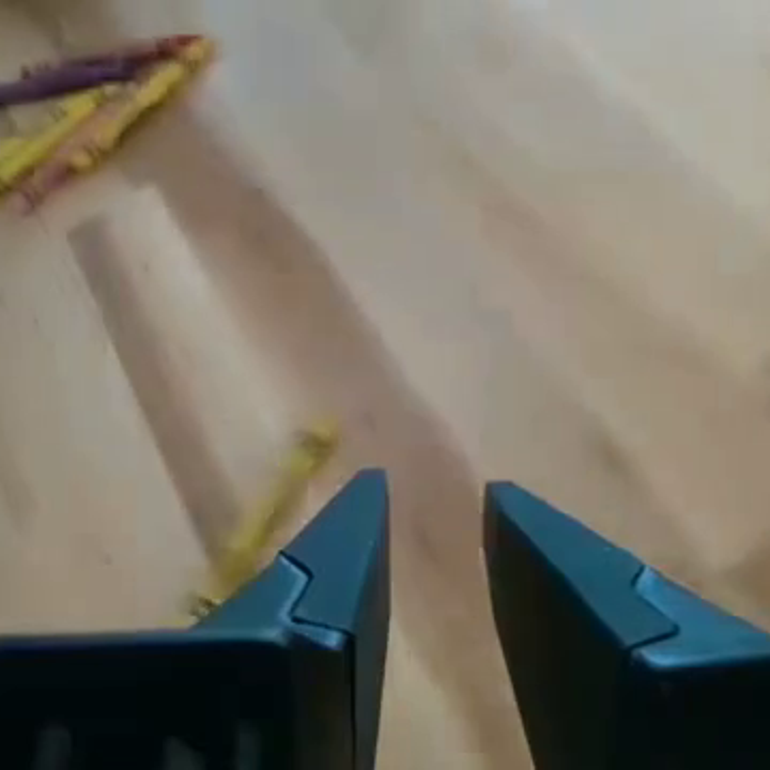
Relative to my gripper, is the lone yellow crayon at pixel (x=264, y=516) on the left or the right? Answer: Going by the photo, left.
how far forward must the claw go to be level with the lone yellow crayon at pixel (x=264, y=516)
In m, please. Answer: 0.101 m.
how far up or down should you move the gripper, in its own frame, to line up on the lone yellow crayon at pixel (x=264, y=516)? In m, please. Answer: Shift 0.063 m down.
